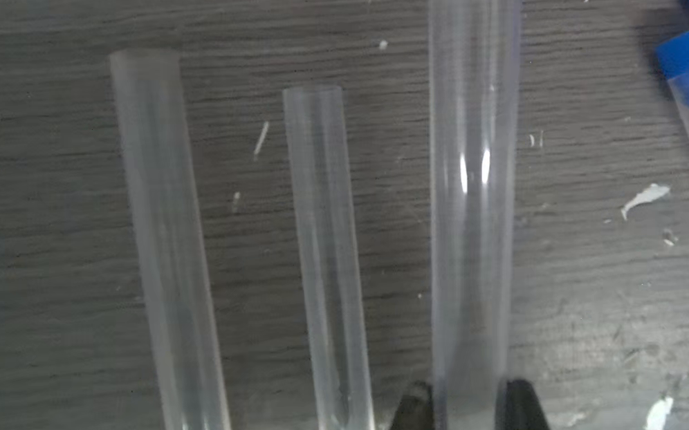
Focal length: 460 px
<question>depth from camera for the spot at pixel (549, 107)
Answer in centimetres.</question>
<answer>Estimated at 12.3 cm.</answer>
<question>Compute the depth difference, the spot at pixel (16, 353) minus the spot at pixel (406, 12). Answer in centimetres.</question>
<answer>The spot at pixel (16, 353) sits 2.9 cm further back.</answer>
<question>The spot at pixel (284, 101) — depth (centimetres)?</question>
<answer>I'd estimate 13.6 cm.</answer>
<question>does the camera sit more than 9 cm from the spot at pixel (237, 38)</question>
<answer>Yes.</answer>
